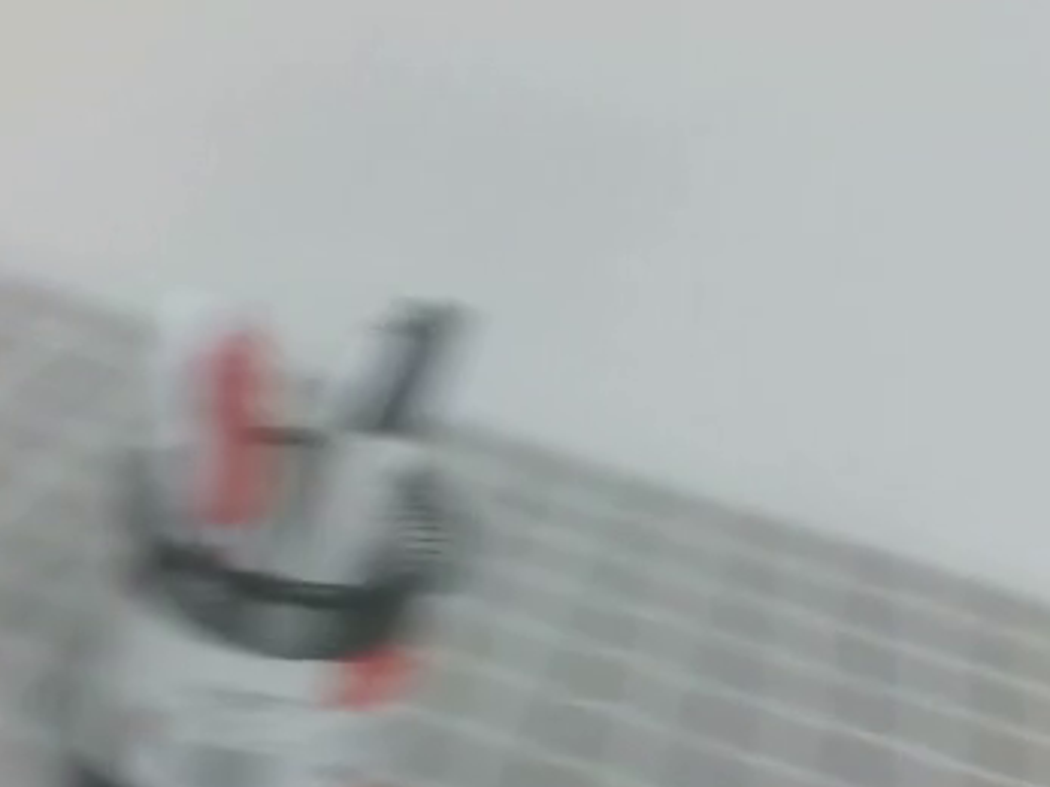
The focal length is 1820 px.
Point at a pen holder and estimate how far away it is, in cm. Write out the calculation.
Position in the image: (243, 670)
Endpoints: (101, 628), (396, 706)
Size in the image = sqrt((396 - 101)**2 + (706 - 628)**2) = 305 px
Actual size ~ 8.1 cm
Depth = focal length * actual size / size in the image = 1820 * 8.1 / 305 = 48.3 cm
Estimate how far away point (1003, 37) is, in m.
0.655
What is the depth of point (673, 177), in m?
0.716
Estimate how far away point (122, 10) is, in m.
0.758
